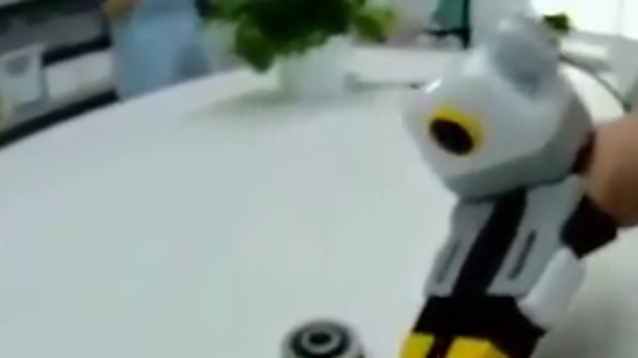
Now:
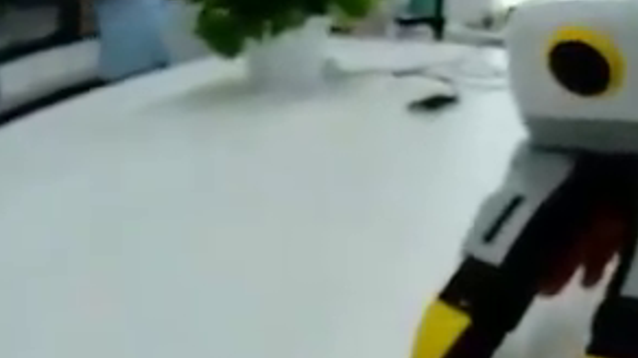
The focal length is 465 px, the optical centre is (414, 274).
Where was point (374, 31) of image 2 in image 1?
[405, 41]
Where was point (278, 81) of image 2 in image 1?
[305, 92]
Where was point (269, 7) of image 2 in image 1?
[296, 28]
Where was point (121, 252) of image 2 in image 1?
[170, 223]
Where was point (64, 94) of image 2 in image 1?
[109, 95]
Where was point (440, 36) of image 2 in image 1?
[467, 46]
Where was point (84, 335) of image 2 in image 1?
[143, 273]
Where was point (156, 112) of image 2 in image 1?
[198, 118]
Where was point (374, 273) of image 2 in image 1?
[345, 239]
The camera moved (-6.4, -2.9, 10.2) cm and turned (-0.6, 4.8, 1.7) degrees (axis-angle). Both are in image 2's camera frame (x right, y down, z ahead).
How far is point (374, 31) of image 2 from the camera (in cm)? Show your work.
Match in image 1: (405, 41)
Lens distortion: too large to triangulate
Depth: about 217.1 cm
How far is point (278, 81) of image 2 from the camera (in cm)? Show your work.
Match in image 1: (305, 92)
Lens distortion: too large to triangulate
Depth: about 70.2 cm
